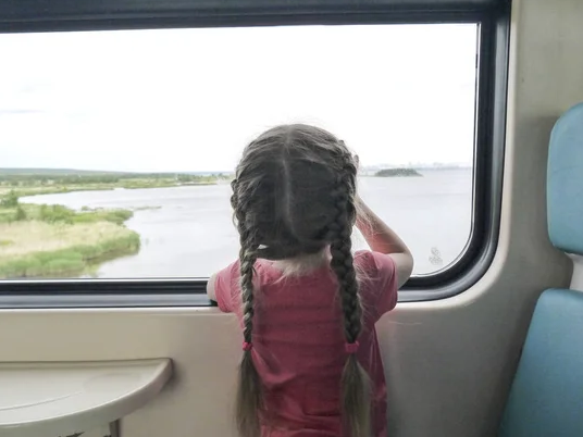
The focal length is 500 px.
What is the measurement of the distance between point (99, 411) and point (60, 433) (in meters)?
0.09

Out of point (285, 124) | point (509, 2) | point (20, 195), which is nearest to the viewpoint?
point (285, 124)

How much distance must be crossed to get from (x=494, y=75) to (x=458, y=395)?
841mm

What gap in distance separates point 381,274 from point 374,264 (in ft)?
0.08

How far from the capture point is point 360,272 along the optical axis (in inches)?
41.7

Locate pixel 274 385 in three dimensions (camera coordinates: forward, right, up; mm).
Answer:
(1069, -36, -357)

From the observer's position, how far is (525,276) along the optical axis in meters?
1.24

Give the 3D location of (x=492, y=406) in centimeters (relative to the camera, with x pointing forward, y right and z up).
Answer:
(129, 52, -49)

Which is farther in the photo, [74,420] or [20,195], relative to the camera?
[20,195]

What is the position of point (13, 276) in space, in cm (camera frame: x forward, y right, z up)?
(150, -83, -17)

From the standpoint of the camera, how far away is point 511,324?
126cm

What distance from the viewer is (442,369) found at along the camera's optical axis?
1.29 m

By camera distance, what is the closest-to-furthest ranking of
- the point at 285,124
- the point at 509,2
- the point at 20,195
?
the point at 285,124 → the point at 509,2 → the point at 20,195

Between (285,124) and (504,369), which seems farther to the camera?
(504,369)

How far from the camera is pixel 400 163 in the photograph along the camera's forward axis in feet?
4.69

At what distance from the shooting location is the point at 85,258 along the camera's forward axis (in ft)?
4.91

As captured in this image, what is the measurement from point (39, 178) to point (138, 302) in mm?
499

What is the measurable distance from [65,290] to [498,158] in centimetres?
126

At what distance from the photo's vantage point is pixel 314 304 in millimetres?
1023

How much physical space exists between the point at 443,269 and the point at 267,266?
58cm

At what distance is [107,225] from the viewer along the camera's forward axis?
59.1 inches

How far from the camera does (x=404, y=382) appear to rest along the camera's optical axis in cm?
129

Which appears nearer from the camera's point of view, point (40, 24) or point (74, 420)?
point (74, 420)
